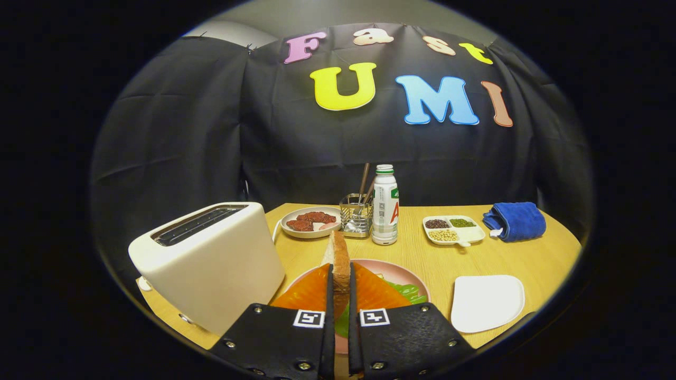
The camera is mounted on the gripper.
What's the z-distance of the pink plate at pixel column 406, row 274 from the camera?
9.4 inches

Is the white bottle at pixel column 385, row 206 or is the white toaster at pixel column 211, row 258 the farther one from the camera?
the white bottle

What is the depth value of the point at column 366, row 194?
18.1 inches

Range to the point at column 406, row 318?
2.2 inches

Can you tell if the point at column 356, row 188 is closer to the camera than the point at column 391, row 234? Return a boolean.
false

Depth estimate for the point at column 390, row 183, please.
13.8 inches

